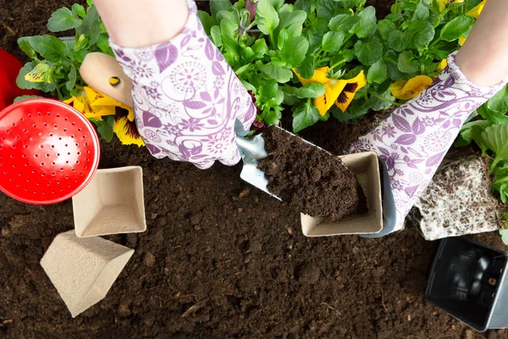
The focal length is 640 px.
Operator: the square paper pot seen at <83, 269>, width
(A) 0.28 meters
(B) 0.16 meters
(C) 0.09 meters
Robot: (C) 0.09 meters
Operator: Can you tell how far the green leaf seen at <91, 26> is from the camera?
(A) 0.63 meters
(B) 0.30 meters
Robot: (A) 0.63 meters
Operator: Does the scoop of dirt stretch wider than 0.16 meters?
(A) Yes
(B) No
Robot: (B) No
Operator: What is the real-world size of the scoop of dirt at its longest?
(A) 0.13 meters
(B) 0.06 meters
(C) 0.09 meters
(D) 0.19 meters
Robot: (A) 0.13 meters
